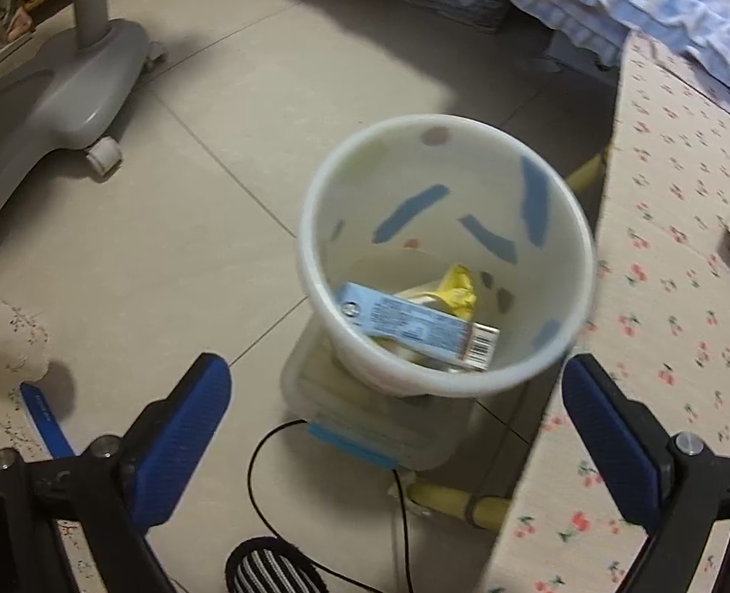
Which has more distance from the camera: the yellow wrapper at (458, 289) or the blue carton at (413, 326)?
the yellow wrapper
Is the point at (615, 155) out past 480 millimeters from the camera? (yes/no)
no
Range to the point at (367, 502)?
448 millimeters
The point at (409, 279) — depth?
419 millimeters
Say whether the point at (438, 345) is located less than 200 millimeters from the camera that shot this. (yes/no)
no
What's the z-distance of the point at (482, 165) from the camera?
286 millimeters
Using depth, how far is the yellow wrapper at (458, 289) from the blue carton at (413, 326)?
85 millimeters
